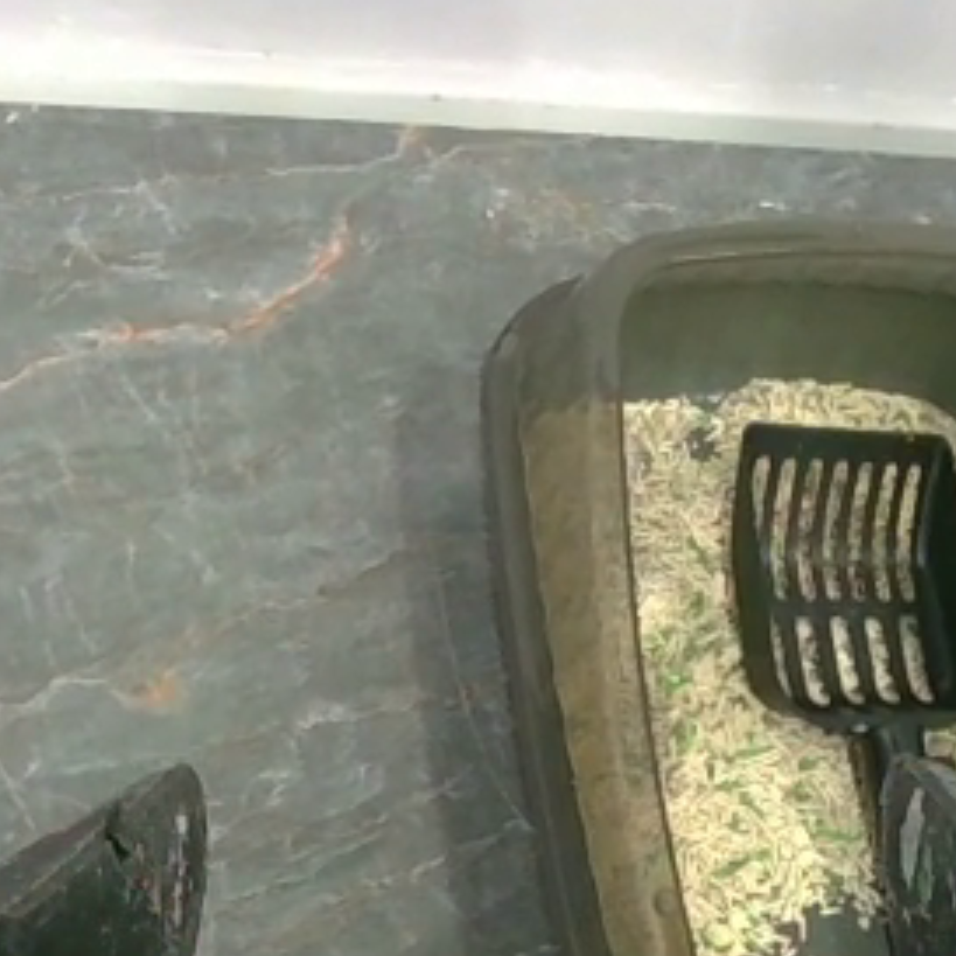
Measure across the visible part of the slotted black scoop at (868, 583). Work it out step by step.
Real size ≈ 11.6 cm
Endpoints: (868, 432), (868, 733)
Size in the image = 733 − 432 = 301 px
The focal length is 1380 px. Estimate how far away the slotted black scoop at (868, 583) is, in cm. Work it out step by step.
Distance = focal length × real size / size in the image = 1380 × 11.6 / 301 = 53.2 cm
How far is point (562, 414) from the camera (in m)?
0.452
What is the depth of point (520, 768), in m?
0.489
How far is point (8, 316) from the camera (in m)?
0.519
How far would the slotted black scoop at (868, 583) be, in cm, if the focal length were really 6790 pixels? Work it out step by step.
Distance = focal length × real size / size in the image = 6790 × 11.6 / 301 = 261.7 cm
